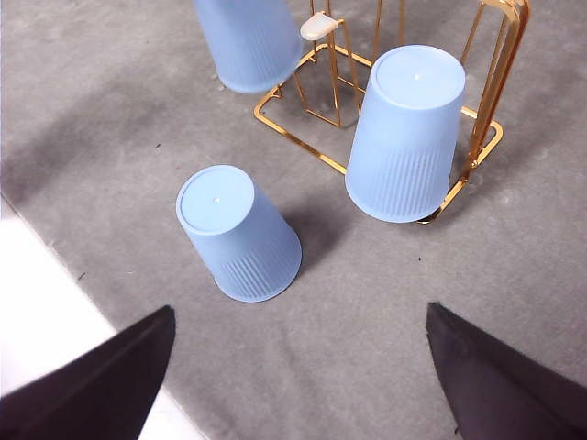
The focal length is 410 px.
[request] left or right for the white strip at (46, 312)
[reply] Left
[request] How far does the arm still need to advance before the fingertips are even with the white strip at (46, 312)? Answer in cm.
[reply] 22.4 cm
